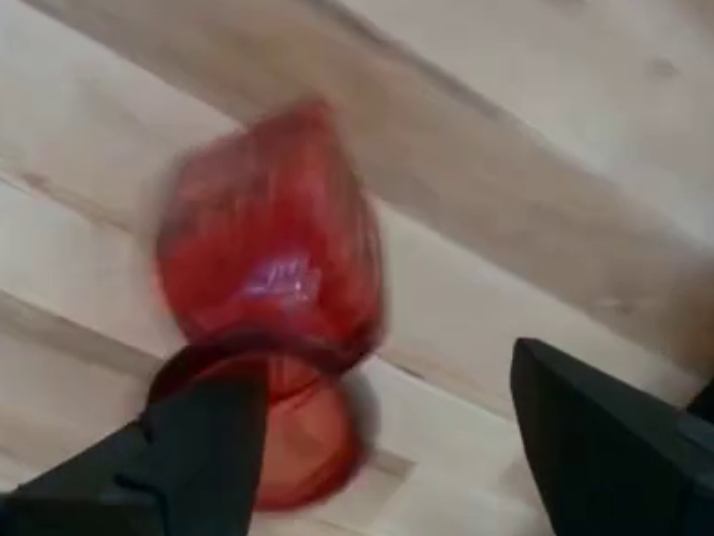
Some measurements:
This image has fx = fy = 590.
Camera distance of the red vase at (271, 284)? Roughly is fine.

Its depth is about 12 centimeters.

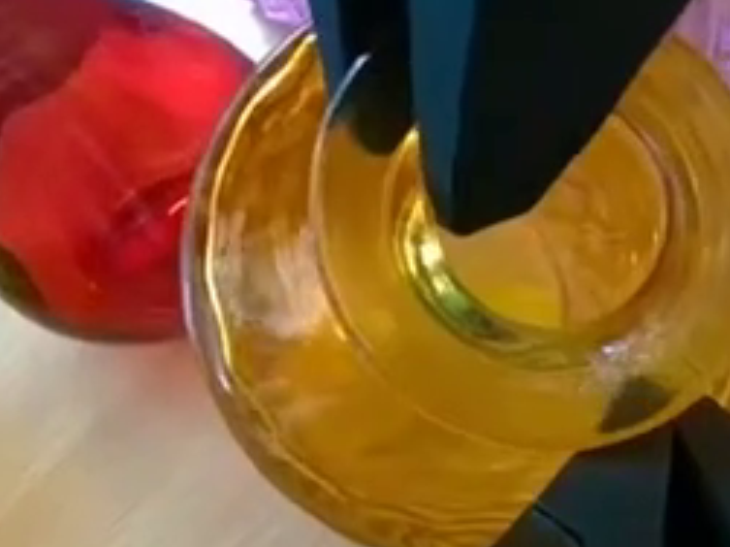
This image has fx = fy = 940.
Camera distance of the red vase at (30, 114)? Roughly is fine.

Its depth is about 17 centimeters.

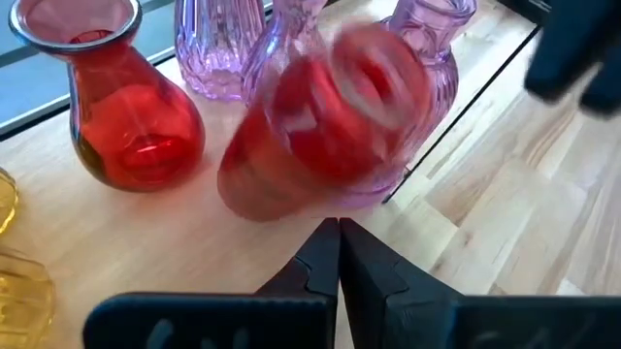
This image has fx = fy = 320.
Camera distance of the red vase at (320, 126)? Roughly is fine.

Its depth is about 10 centimeters.

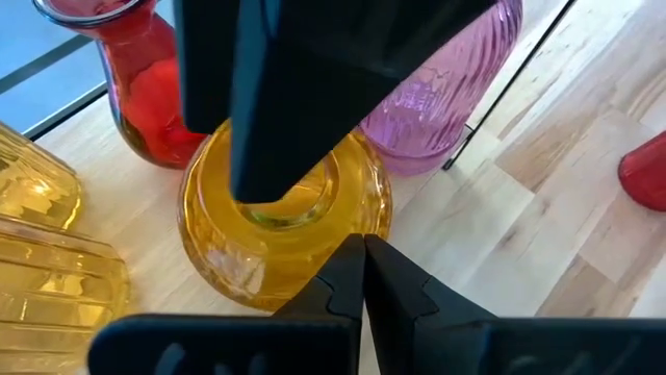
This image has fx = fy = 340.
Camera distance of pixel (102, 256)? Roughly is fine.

Its depth is about 17 centimeters.

